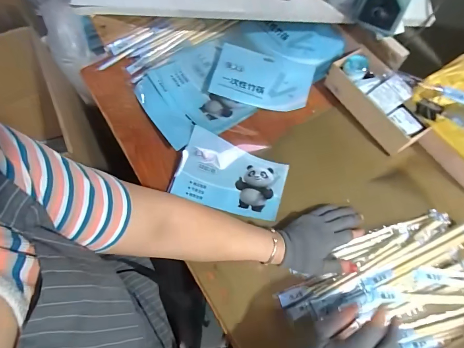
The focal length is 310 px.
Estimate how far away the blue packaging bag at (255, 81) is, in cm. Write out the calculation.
Endpoints: (215, 68), (309, 93)
Physical size ≈ 20.0 cm
Apparent size = √((309 - 215)² + (93 - 68)²) = 97 px
Distance = focal length × physical size / apparent size = 310 × 20.0 / 97 = 63.9 cm
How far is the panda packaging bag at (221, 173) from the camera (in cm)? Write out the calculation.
Endpoints: (180, 158), (281, 195)
Physical size ≈ 20.0 cm
Apparent size = √((281 - 180)² + (195 - 158)²) = 108 px
Distance = focal length × physical size / apparent size = 310 × 20.0 / 108 = 57.4 cm
